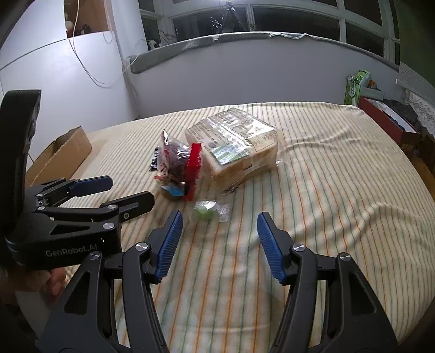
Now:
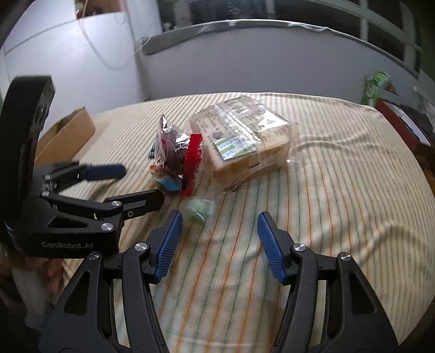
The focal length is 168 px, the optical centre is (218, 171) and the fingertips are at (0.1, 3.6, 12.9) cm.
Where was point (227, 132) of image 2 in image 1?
[221, 141]
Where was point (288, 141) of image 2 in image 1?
[276, 144]
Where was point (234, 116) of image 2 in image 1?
[226, 127]
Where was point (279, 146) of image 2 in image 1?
[268, 149]
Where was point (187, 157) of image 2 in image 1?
[188, 165]
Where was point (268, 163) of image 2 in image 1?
[260, 164]
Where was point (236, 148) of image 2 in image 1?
[231, 154]
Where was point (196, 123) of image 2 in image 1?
[193, 136]
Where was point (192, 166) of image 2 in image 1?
[193, 173]
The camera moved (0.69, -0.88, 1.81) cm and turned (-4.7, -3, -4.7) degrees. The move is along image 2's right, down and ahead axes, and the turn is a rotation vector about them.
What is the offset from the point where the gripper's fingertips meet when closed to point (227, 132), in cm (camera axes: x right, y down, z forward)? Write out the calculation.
Match in image 1: (221, 141)
Lens distortion: small
Without the rotation = (221, 141) rotated by (4.7, 3, 4.7) degrees = (233, 127)
Shift in x = 233 - 227 = 6 px, too small to triangulate
Depth: about 14.6 cm
Right of the camera = (x - centre x) * depth / focal length = (227 - 218) * 14.6 / 168 = 0.8 cm
Down from the camera = (y - centre y) * depth / focal length = (132 - 171) * 14.6 / 168 = -3.4 cm
Offset = (right, down, depth) - fingertips = (0.8, -3.4, 14.6) - (0.1, 3.6, 12.9) = (0.7, -7.0, 1.7) cm
Between the fingers? no
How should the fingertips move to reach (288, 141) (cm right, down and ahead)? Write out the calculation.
Match in image 1: (276, 144)
Lens distortion: small
Without the rotation = (276, 144) rotated by (4.7, 3, 4.7) degrees = (290, 134)
Shift in y = 134 - 141 = -7 px, too small to triangulate
Depth: about 13.7 cm
Right of the camera: about 6.1 cm
Down from the camera: about -2.7 cm
Offset = (right, down, depth) - fingertips = (6.1, -2.7, 13.7) - (0.1, 3.6, 12.9) = (6.0, -6.3, 0.8) cm
Between the fingers? no
